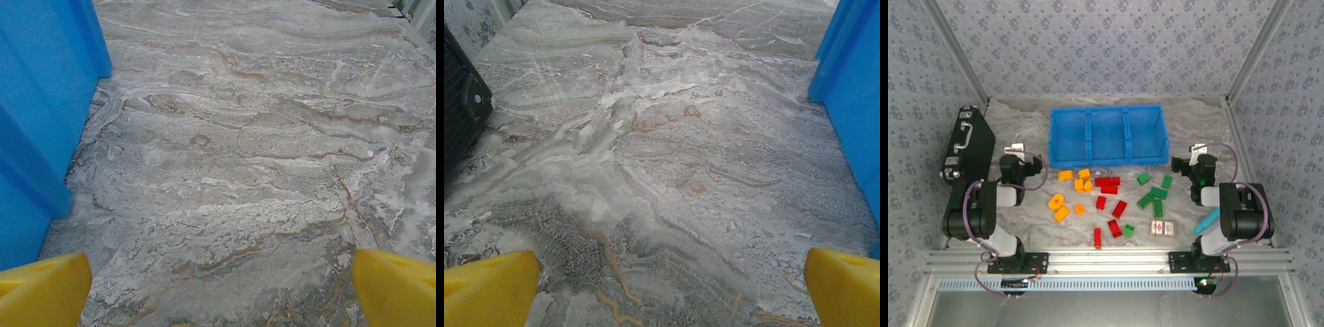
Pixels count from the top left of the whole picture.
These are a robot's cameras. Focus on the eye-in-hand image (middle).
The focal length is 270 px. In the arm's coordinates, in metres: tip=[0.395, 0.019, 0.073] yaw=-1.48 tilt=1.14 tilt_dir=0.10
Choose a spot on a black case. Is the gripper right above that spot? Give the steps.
Black case: pixel (461, 109)
Going straight down, the gripper lands at: (670, 301)
Error right in the picture: about -0.142 m
Error up in the picture: about 0.111 m
Picture right, in the arm's axes = (cos(yaw), sin(yaw)) = (cos(-1.48), sin(-1.48)) = (0.091, -0.996)
Picture up, in the arm's axes = (-sin(yaw), cos(yaw)) = (0.996, 0.091)
Move = error right * picture right + error up * picture up = -0.142 * (0.091, -0.996) + 0.111 * (0.996, 0.091) = (0.098, 0.152) m
Target = tip + move = (0.395, 0.019) + (0.098, 0.152) = (0.493, 0.171) m
Length of the move = sqrt(0.098^2 + 0.152^2) = 0.181 m
Lined up (within 0.02 m)? 0.181 >= 0.02, so no
